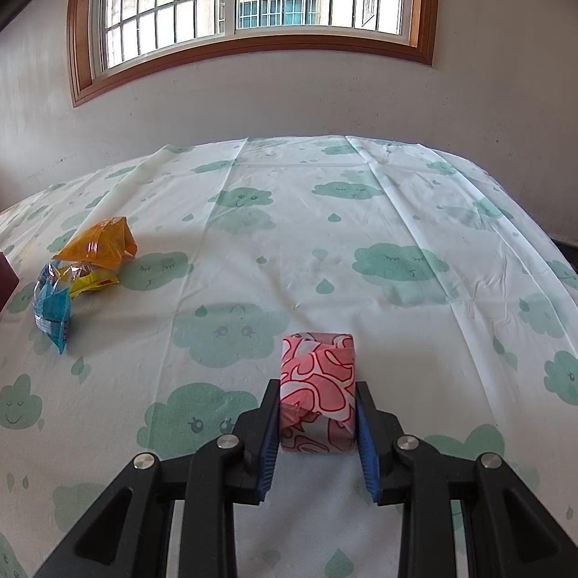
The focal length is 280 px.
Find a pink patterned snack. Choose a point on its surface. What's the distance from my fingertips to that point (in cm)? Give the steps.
Where the fingertips would meet: pixel (317, 392), depth ≈ 12.9 cm
Pink patterned snack: pixel (317, 365), depth ≈ 11.0 cm
Ahead = object depth − fingertip depth = 11.0 − 12.9 = -1.9 cm
Right of the fingertips ≈ 0.0 cm
Down from the fingertips ≈ -1.7 cm
Distance = √(ahead² + right² + down²) = √((-1.9)² + 0.0² + (-1.7)²) = 2.5 cm
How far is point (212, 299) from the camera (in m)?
0.166
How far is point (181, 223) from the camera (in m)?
0.226
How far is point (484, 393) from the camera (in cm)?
12.9
